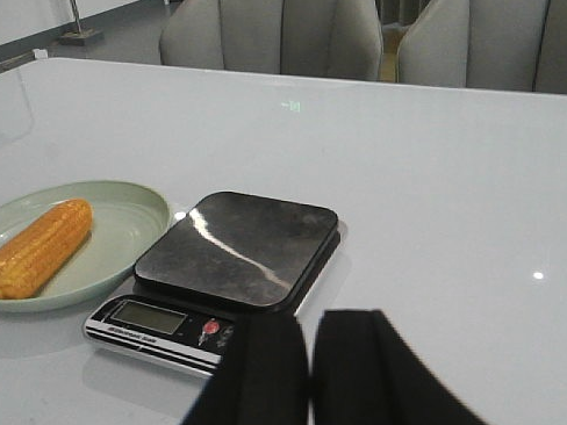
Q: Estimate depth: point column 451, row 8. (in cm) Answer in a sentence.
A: The distance between the lens and point column 451, row 8 is 107.9 cm.
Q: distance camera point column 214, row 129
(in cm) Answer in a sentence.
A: The distance between the lens and point column 214, row 129 is 79.5 cm.
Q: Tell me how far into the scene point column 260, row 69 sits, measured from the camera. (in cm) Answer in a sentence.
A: As far as I can tell, point column 260, row 69 is 129.8 cm from the camera.
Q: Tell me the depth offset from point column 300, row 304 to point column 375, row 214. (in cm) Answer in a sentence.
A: The depth gap between point column 300, row 304 and the farther point column 375, row 214 is 14.7 cm.
